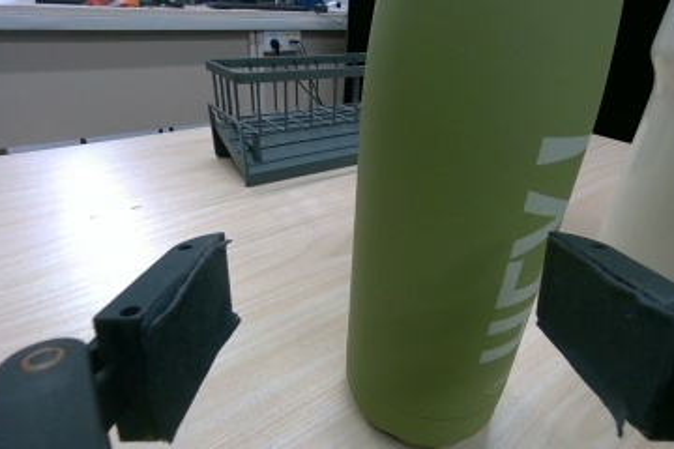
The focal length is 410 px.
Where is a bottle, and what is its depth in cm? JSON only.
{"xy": [470, 216], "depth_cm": 10.9}
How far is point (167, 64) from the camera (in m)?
1.493
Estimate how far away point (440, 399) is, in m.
0.144
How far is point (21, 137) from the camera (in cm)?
134.9
